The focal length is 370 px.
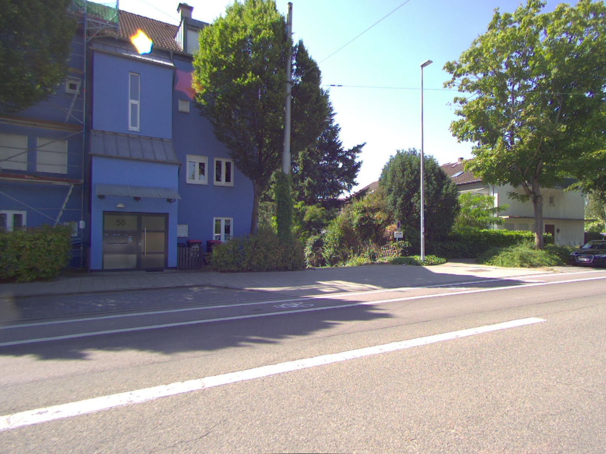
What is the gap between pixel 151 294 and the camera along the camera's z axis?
955cm

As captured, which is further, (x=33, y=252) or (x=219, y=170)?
(x=219, y=170)

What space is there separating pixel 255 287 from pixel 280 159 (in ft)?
24.5

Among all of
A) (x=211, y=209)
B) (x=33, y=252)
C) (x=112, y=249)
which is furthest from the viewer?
(x=211, y=209)

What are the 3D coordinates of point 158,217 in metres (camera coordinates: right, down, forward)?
(-5.42, -0.34, 14.12)

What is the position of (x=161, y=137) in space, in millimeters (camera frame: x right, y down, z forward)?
(-5848, -3561, 15525)

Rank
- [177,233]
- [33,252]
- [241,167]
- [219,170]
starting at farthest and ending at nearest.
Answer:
[219,170] > [241,167] > [177,233] > [33,252]

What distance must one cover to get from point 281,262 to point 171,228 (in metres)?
4.41

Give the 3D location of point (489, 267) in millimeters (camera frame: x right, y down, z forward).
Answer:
(8701, 1816, 17195)

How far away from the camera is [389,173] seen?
889 inches

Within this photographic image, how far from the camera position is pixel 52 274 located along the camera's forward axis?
11443 mm

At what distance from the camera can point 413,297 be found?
871 cm

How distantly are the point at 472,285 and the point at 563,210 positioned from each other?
33341 mm

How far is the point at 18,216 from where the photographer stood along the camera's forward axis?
14.4 metres

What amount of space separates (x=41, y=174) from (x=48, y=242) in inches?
151

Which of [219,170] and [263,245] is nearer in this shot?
[263,245]

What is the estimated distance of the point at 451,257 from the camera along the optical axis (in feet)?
72.1

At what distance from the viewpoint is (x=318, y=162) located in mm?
37159

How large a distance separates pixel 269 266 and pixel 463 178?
1102 inches

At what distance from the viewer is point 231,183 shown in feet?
59.1

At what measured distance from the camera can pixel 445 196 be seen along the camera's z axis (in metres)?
21.5

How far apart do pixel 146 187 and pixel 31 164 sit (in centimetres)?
457
